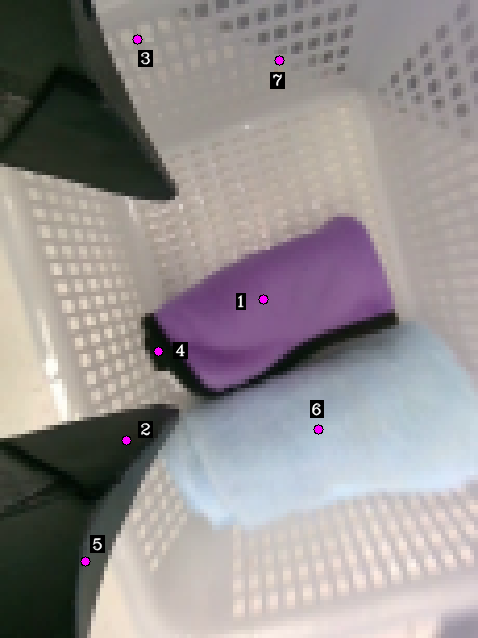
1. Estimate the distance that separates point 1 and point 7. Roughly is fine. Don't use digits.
fifteen centimetres
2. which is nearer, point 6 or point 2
point 2
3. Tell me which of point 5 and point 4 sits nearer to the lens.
point 5
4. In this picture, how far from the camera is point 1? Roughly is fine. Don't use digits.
twenty-four centimetres
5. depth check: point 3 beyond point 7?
no
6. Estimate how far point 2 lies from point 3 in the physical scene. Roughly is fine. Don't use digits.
twenty centimetres
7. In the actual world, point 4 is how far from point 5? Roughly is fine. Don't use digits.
nineteen centimetres
